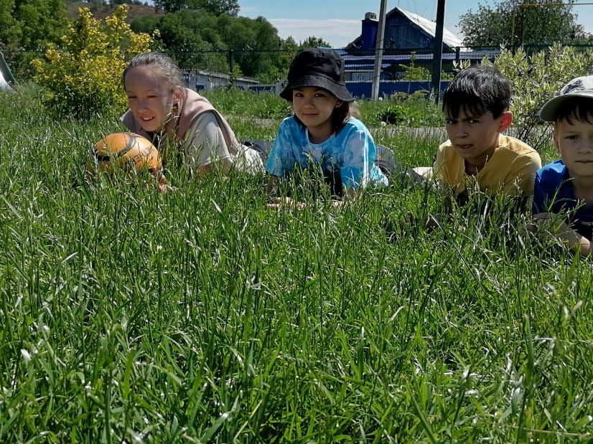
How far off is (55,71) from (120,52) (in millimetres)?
1154

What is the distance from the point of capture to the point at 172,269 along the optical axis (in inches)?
83.4

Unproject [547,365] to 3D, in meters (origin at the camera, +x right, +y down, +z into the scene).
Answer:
(0.62, 0.35, 1.53)

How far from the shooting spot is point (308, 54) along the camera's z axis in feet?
15.2

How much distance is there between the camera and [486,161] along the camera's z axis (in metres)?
3.95

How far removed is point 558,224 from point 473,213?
814 millimetres

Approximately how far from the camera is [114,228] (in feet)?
7.53

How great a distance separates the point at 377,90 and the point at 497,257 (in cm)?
2775

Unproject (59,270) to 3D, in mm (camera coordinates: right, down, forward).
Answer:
(-728, 151, 1944)

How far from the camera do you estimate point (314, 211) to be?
302 centimetres

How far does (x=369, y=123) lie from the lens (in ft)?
37.7

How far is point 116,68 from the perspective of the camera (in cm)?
889

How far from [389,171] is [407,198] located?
1.00m

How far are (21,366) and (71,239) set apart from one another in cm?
87

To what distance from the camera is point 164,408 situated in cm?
140

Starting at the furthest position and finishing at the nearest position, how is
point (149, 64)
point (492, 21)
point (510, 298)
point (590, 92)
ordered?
point (492, 21) → point (149, 64) → point (590, 92) → point (510, 298)

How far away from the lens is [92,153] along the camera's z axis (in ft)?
13.4

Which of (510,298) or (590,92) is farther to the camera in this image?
(590,92)

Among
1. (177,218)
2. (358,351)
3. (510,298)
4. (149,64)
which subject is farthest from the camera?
(149,64)

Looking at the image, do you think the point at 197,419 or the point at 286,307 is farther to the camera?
the point at 286,307

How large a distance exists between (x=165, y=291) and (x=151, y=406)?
0.60 m

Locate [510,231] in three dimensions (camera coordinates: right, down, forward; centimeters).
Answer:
(95, 4, 279)

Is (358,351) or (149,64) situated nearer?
(358,351)
